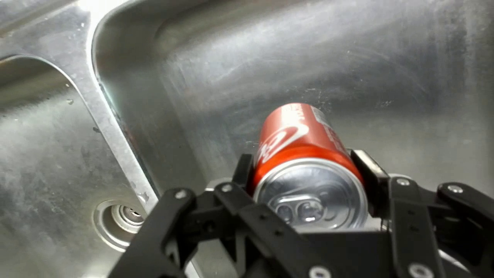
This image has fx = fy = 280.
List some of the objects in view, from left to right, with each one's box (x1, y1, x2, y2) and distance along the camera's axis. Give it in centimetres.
stainless steel sink: [0, 0, 494, 227], 30.1 cm
stainless steel sink: [0, 57, 143, 277], 46.3 cm

